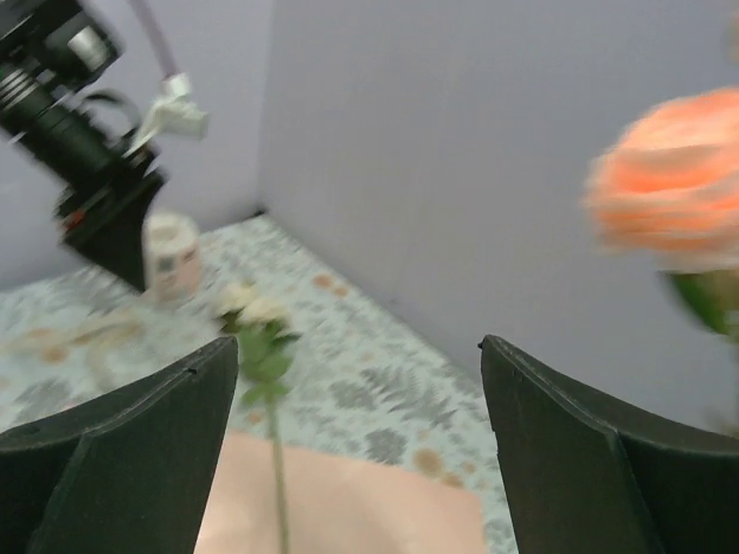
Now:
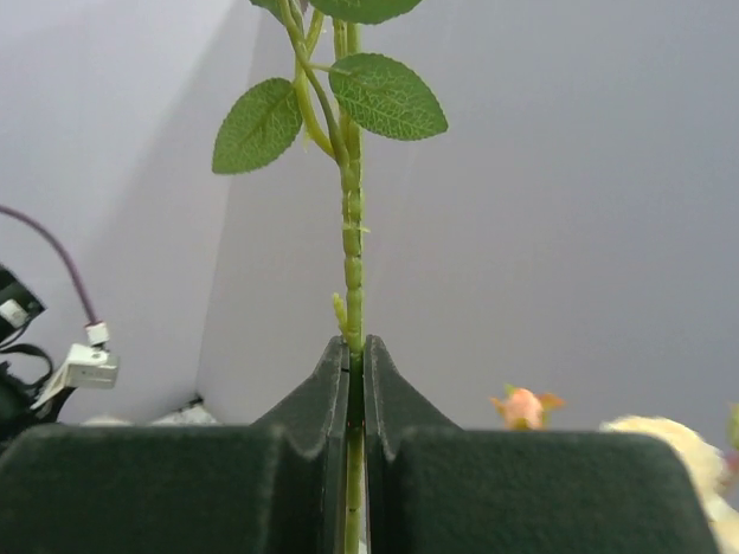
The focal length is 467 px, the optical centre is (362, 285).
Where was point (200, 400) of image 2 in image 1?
[264, 212]
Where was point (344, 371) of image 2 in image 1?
on the gripper
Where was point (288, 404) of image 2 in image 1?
on the gripper
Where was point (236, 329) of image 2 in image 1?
[297, 126]
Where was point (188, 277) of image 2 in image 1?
[240, 61]
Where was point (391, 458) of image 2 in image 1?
on the gripper
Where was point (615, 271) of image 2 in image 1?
out of view
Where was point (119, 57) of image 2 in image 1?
out of view
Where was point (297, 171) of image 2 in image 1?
out of view
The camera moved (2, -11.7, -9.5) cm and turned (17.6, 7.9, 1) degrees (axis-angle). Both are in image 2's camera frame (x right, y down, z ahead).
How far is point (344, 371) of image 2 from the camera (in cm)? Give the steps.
Same point in image 1: it moves with the camera, so can't triangulate
Estimated depth ≈ 11.0 cm
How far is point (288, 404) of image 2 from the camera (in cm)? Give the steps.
Same point in image 1: it moves with the camera, so can't triangulate
Estimated depth ≈ 9.0 cm
